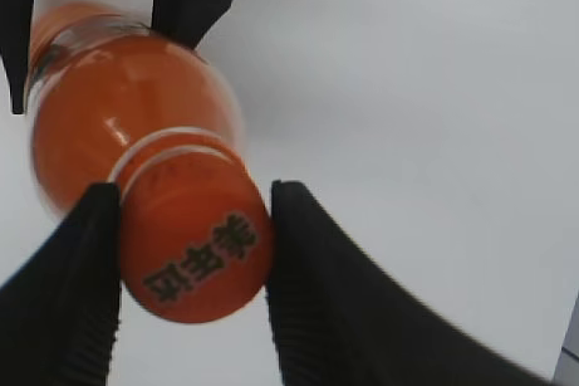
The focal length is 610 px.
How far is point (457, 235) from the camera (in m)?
0.422
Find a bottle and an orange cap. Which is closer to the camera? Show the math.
Bottle: at (129, 111), depth ≈ 14.6 cm
Orange cap: at (196, 233), depth ≈ 10.6 cm
Depths: 10.6 < 14.6
Closer: orange cap
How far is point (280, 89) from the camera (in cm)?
37.2
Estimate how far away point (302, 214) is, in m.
0.102
